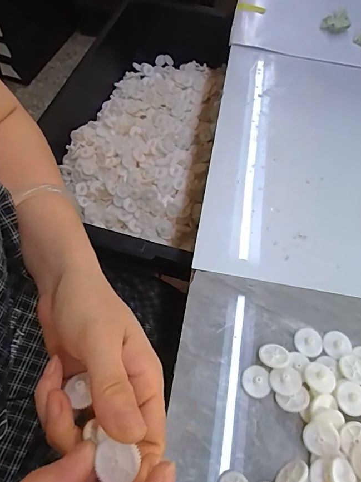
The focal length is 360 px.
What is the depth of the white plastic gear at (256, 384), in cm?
25.7
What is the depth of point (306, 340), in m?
0.272
